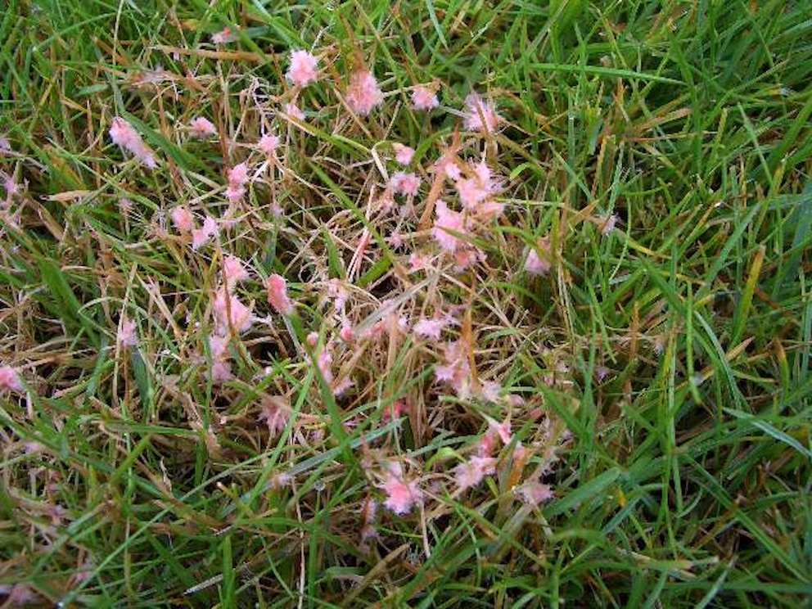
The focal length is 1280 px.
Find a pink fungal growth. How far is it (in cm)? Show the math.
Position in the image: (480, 191)
Endpoints: (472, 166), (487, 217)
Span in pixels = √((487 - 472)² + (217 - 166)²) = 53 px
Actual span ≈ 1.3 cm
Distance from the camera = focal length · actual span / span in pixels = 1280 · 1.3 / 53 = 31.4 cm
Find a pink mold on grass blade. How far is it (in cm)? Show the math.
Position in the image: (400, 490)
Endpoints: (390, 462), (408, 512)
Span in pixels = √((408 - 390)² + (512 - 462)²) = 53 px
Actual span ≈ 1.2 cm
Distance from the camera = focal length · actual span / span in pixels = 1280 · 1.2 / 53 = 29.0 cm
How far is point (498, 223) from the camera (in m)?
0.32
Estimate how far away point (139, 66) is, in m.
0.34
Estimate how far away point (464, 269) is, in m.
0.31
